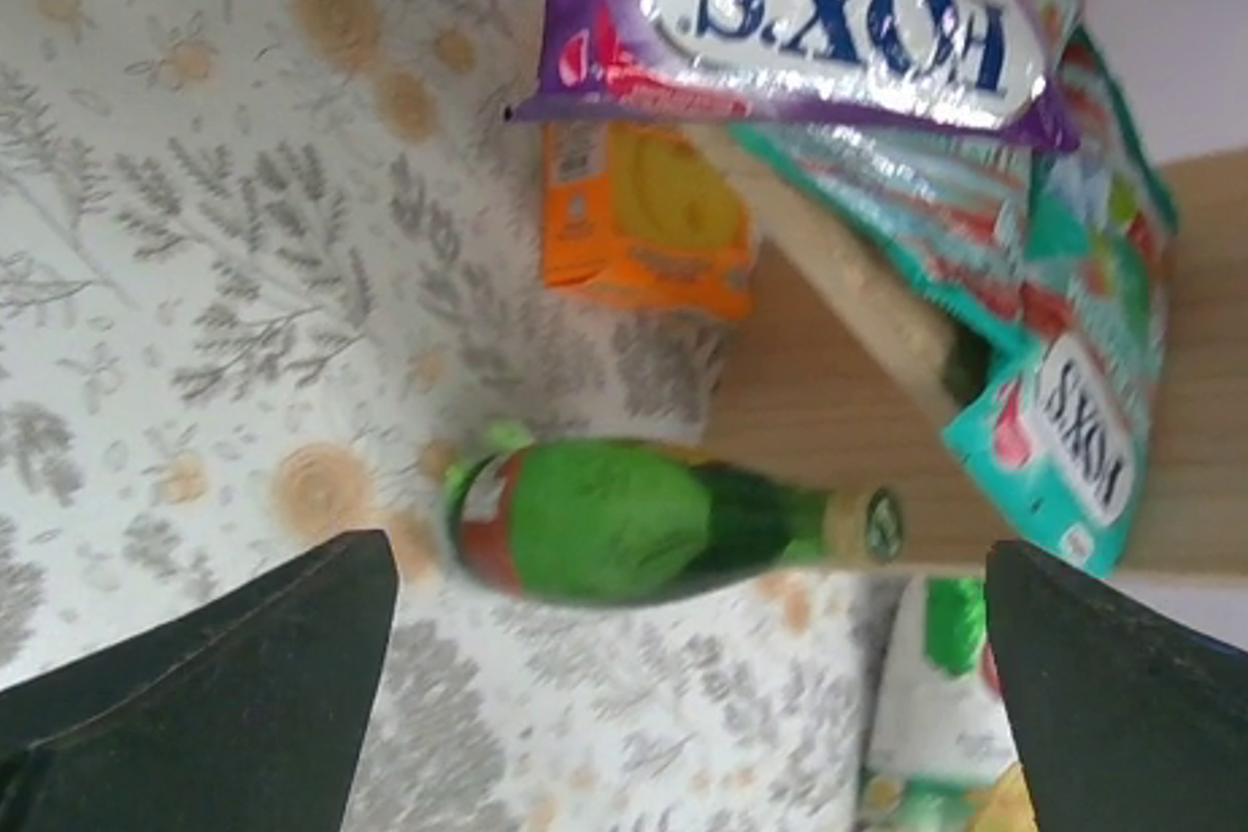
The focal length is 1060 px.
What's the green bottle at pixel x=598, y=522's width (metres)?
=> around 0.052 m
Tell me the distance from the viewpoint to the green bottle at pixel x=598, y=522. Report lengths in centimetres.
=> around 38.1 cm
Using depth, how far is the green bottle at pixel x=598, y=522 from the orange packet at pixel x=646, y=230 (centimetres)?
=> around 15.7 cm
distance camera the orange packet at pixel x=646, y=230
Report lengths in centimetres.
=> around 47.7 cm
